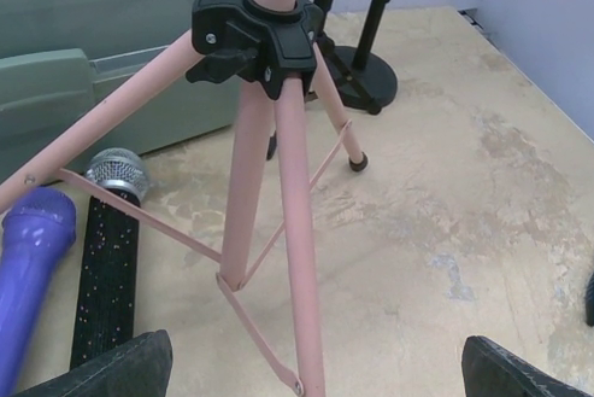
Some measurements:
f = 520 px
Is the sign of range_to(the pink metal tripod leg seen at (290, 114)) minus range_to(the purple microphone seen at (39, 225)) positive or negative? negative
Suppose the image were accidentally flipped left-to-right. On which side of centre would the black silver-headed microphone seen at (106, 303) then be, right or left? right
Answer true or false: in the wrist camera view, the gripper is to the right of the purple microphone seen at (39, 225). true
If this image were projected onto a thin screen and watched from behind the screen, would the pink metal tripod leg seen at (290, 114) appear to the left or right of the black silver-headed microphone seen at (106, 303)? left
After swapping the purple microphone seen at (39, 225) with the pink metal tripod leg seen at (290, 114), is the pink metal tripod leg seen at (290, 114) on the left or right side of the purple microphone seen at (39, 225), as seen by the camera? left
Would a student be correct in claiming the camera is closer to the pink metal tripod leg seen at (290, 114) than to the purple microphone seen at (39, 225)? yes
